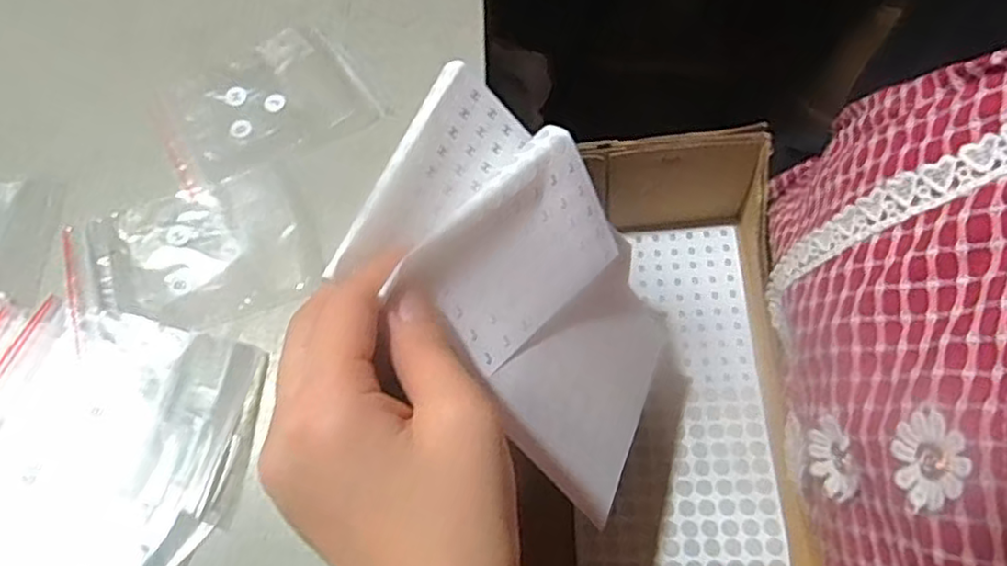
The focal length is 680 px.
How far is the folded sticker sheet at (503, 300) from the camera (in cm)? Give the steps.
Edges: (450, 62), (603, 527)
Real size ≈ 22.3 cm
Size in the image = sqrt((603 - 450)^2 + (527 - 62)^2) = 490 px
Distance from the camera = focal length * real size / size in the image = 680 * 22.3 / 490 = 30.9 cm
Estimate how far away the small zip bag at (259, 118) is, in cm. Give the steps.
Edges: (164, 141), (357, 69)
Real size ≈ 10.1 cm
Size in the image = sqrt((357 - 164)^2 + (141 - 69)^2) = 206 px
Distance from the camera = focal length * real size / size in the image = 680 * 10.1 / 206 = 33.3 cm
